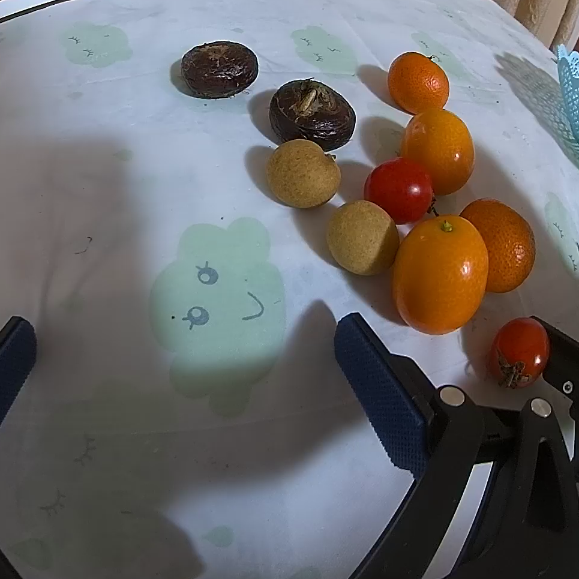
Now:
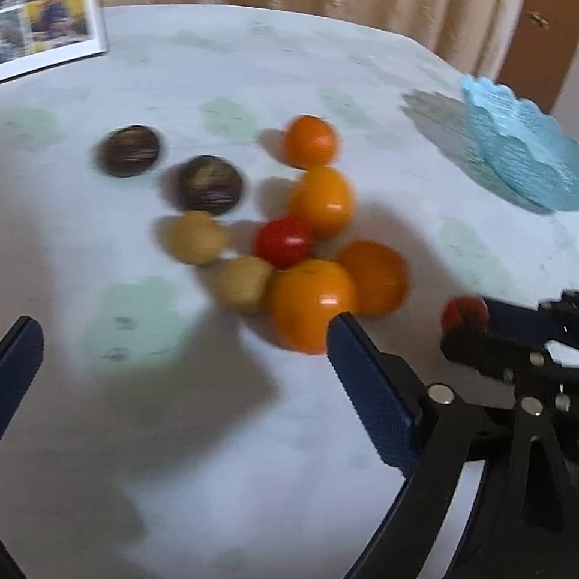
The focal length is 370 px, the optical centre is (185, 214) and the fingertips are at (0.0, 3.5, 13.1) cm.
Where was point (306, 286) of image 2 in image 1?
[440, 245]
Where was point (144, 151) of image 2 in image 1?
[235, 68]
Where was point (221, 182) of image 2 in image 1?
[328, 110]
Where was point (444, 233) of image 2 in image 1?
[548, 209]
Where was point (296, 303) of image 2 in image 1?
[427, 265]
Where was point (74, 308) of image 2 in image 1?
[139, 251]
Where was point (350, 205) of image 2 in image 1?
[471, 157]
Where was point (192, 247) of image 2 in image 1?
[296, 184]
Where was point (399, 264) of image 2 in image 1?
[527, 233]
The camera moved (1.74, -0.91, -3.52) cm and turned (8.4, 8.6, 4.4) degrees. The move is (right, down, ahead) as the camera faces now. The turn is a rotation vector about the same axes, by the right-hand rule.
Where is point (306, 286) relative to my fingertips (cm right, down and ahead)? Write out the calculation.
In image 1: (440, 245)
Lens distortion: too large to triangulate
Depth by eye ≈ 13.3 cm
Right of the camera ≈ 4.6 cm
Down from the camera ≈ 2.7 cm
From the fingertips = (right, down, depth) - fingertips = (4.6, 2.7, 13.3) - (0.0, 3.5, 13.1) = (4.6, -0.8, 0.2) cm
Between the fingers? maybe
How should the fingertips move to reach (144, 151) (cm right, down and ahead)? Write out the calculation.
In image 1: (235, 68)
Lens distortion: too large to triangulate
Depth by eye ≈ 21.5 cm
Right of the camera = (x - centre x) * depth / focal length = (144 - 185) * 21.5 / 370 = -2.4 cm
Down from the camera = (y - centre y) * depth / focal length = (151 - 214) * 21.5 / 370 = -3.7 cm
From the fingertips = (right, down, depth) - fingertips = (-2.4, -3.7, 21.5) - (0.0, 3.5, 13.1) = (-2.4, -7.2, 8.4) cm
Between the fingers? no
